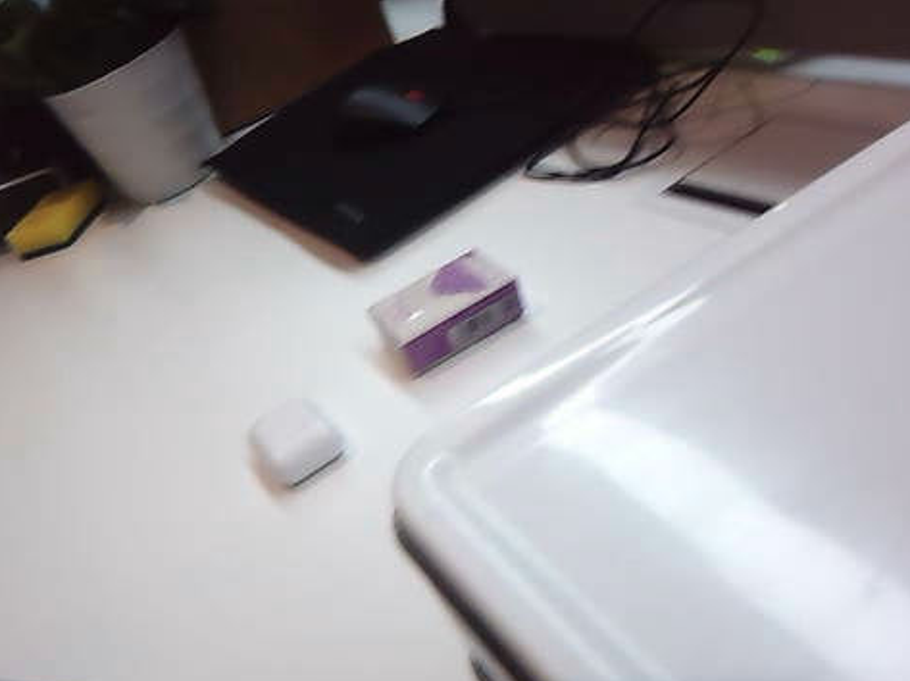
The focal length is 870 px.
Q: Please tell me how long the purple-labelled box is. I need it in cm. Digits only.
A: 7.4
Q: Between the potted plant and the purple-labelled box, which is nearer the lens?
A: purple-labelled box
